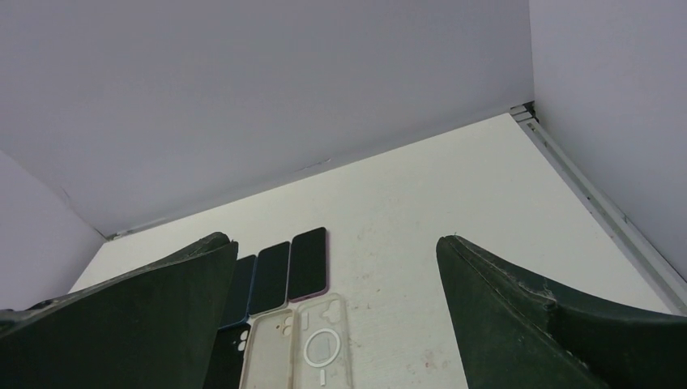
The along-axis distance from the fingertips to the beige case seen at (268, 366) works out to 4.9 centimeters.
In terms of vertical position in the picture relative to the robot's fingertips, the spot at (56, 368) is further down.
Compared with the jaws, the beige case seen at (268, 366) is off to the left.
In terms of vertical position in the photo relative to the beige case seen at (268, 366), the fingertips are further up.
